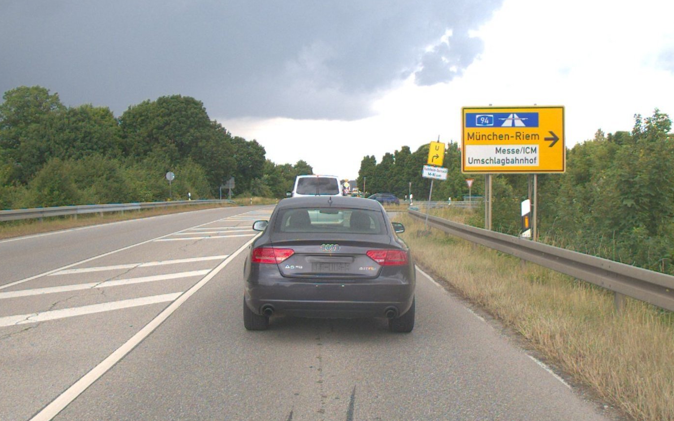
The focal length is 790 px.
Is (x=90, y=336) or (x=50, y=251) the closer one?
(x=90, y=336)

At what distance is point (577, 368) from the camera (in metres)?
6.61

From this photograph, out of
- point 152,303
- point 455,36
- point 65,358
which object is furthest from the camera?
point 455,36

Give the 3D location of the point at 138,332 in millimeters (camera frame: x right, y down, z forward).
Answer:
(-2098, 1227, 8338)

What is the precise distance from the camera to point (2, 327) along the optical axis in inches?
333

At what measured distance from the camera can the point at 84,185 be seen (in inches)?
1622

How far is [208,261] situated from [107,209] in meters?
21.0

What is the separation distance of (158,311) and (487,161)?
10654mm

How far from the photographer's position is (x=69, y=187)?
1386 inches

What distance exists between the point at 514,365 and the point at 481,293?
148 inches

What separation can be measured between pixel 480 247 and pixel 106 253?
328 inches

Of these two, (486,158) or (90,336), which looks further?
(486,158)

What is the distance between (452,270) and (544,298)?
4167 millimetres

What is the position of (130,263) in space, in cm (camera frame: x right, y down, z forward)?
(-409, 101, 1562)

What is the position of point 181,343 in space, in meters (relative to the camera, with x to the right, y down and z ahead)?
(-1.53, 1.24, 7.77)

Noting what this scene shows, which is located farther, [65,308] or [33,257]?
[33,257]

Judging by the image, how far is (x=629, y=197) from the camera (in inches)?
521

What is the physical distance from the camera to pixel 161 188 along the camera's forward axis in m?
55.0

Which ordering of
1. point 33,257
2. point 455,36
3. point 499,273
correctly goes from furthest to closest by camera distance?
point 455,36 → point 33,257 → point 499,273

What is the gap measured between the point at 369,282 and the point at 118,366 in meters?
2.37

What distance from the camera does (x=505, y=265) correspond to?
1353 centimetres

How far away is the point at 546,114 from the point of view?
18.4 meters

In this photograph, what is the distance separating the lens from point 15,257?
16.5 m
